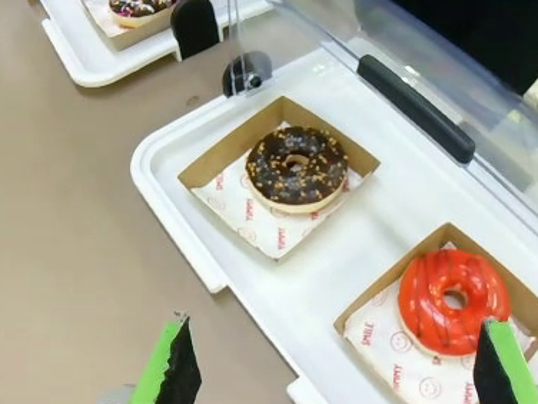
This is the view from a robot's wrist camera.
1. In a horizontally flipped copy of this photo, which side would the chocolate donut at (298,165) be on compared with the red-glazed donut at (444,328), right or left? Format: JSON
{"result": "right"}
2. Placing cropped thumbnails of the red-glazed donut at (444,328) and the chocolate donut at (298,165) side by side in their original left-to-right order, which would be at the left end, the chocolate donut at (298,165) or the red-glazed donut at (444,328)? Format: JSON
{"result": "the chocolate donut"}
